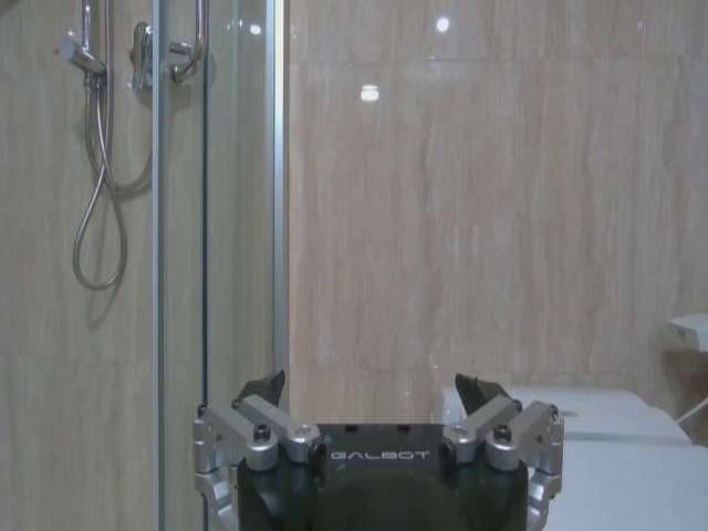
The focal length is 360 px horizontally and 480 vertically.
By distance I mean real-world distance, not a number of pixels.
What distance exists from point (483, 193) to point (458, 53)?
0.276 metres

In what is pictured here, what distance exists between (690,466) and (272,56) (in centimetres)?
99.0

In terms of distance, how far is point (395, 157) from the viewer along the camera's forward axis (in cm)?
91.8

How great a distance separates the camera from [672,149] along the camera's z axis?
84.5cm

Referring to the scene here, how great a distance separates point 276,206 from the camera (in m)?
0.893

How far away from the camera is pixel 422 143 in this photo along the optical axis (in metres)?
0.912

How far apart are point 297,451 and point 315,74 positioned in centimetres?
92.1

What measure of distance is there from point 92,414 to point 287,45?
895 mm

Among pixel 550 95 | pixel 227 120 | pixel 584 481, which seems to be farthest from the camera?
pixel 550 95

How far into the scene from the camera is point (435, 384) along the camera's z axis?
34.63 inches

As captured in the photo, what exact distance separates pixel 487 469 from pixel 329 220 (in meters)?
0.821

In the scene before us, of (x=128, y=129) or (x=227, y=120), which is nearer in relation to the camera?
(x=227, y=120)

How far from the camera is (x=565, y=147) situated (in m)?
0.873

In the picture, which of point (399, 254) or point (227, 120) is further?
point (399, 254)

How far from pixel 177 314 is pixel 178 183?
0.451ft

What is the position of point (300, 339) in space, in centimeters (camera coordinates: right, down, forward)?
(-14.2, 13.6, 91.6)

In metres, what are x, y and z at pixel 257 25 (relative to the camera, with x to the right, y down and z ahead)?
(-0.233, -0.427, 0.845)

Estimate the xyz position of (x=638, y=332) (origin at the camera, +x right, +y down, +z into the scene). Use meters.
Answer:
(0.661, 0.114, 0.829)

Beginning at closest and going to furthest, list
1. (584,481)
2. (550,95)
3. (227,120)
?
(584,481)
(227,120)
(550,95)

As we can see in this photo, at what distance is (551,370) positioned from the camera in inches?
33.60

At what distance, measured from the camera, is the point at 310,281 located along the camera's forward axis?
3.031 feet

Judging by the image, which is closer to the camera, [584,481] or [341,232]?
[584,481]

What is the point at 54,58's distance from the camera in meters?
1.002
